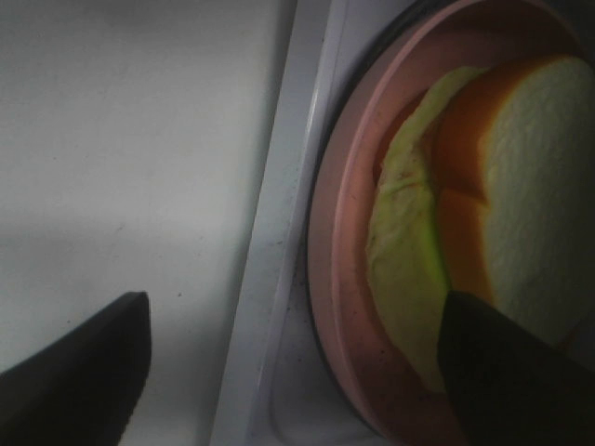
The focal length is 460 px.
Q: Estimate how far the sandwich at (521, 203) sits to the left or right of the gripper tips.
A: right 3.7 inches
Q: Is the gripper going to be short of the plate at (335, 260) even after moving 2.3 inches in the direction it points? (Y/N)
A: N
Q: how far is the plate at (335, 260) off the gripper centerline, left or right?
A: right 0.5 inches
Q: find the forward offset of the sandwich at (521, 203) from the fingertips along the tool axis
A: 3.1 inches
